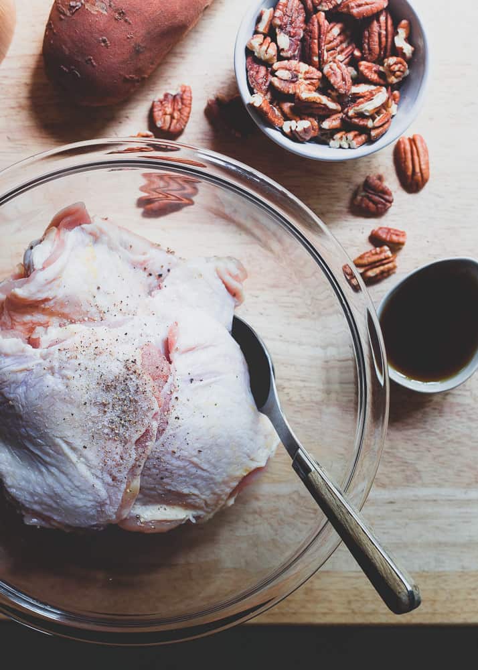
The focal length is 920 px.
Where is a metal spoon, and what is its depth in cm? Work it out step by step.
Pixel: (323, 485)
Endpoints: (232, 322), (405, 612)
Apparent span = √((405 - 232)² + (612 - 322)²) = 338 px
True span ≈ 17.9 cm
Distance = focal length · true span / apparent span = 920 · 17.9 / 338 = 48.7 cm
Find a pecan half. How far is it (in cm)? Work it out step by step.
Pixel: (412, 163)
Endpoints: (410, 137), (414, 192)
Apparent span = √((414 - 410)² + (192 - 137)²) = 55 px
True span ≈ 3.5 cm
Distance = focal length · true span / apparent span = 920 · 3.5 / 55 = 58.5 cm
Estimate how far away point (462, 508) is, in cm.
59.2
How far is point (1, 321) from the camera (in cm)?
52.8
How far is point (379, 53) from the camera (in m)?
0.570
